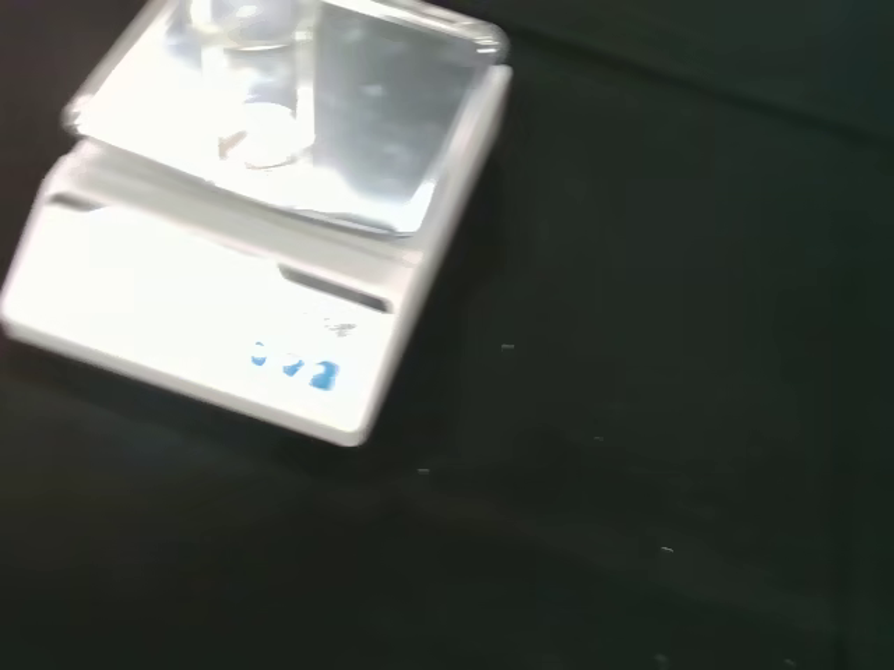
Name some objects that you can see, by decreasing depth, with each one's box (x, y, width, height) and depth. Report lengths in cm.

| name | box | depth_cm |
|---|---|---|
| clear glass beaker | [183, 0, 137, 170] | 46.0 |
| white digital scale | [0, 0, 511, 445] | 42.3 |

